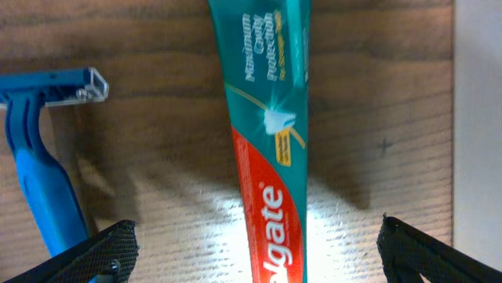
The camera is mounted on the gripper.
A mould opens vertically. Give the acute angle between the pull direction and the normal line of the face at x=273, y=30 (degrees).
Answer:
About 8°.
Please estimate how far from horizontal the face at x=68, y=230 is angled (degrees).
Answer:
About 64°.
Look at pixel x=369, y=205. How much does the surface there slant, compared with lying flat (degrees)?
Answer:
About 0°.
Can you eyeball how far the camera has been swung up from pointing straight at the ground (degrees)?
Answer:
About 14°.
